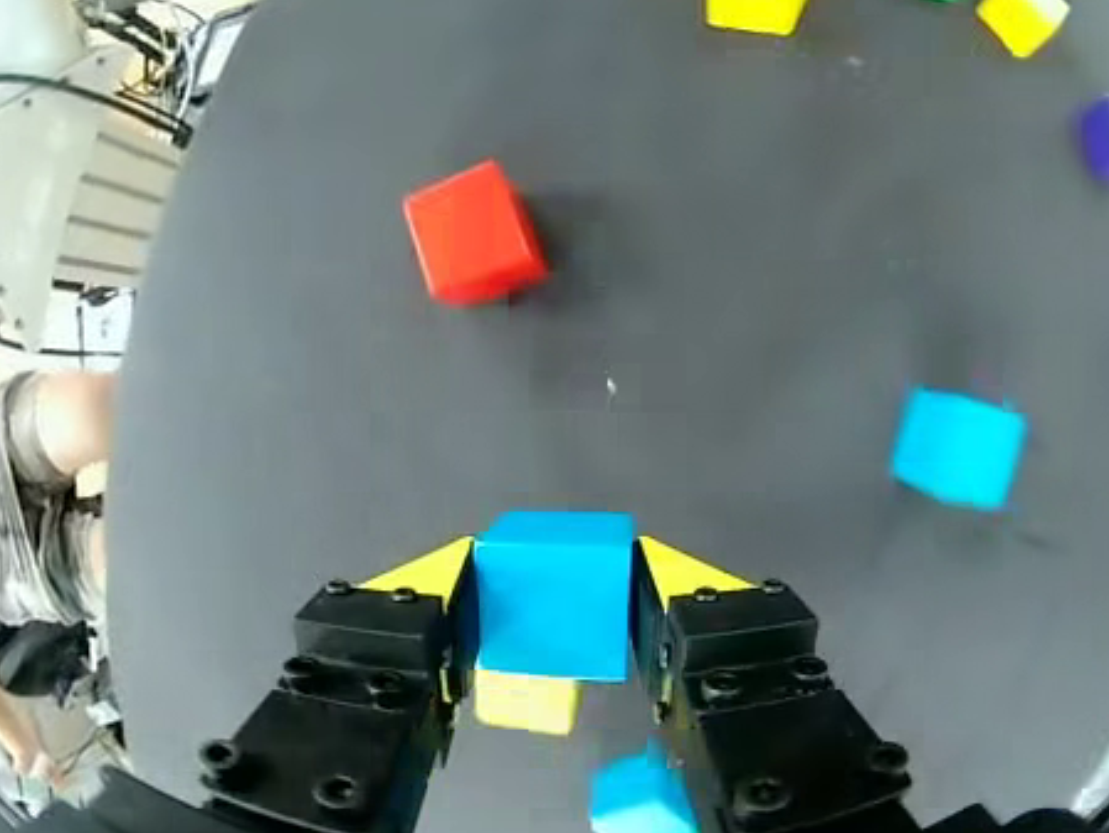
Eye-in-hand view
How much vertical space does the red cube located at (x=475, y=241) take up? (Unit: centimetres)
3.0 centimetres
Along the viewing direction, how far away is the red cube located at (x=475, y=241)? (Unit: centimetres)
13.4 centimetres
